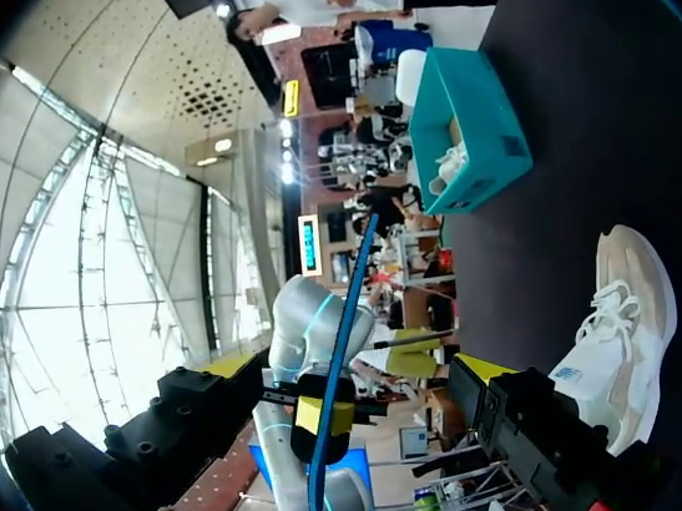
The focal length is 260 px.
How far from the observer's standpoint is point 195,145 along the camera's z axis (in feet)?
17.342

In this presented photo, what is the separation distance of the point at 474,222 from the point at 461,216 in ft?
0.341

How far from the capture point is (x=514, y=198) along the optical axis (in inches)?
17.91

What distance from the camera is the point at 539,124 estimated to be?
313mm

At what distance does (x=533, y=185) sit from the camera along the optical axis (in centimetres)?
37.9

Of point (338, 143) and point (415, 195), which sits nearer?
point (415, 195)

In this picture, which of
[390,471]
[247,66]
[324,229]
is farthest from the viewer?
[324,229]

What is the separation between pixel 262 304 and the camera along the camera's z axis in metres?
6.450

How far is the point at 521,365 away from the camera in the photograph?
0.448 meters

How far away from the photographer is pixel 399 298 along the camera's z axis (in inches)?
116.46

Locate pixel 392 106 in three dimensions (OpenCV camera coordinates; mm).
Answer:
(726, -2220, 3409)

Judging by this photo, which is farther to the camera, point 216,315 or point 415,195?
point 216,315

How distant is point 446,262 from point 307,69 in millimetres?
5492

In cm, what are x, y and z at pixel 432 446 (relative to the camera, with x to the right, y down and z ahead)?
(100.0, 216.9, 226.9)

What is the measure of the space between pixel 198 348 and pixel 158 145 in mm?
4386

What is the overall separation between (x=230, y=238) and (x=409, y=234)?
15.680 ft

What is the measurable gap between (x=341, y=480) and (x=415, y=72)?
1.540m

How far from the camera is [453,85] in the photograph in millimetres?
385

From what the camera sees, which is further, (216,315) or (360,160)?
(216,315)

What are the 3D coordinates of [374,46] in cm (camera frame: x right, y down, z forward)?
(33.2, -234.4, 224.3)

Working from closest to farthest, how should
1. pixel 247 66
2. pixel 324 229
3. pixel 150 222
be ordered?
pixel 150 222 → pixel 247 66 → pixel 324 229

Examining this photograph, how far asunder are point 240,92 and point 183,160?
6.695ft

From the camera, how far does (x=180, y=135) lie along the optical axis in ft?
16.181
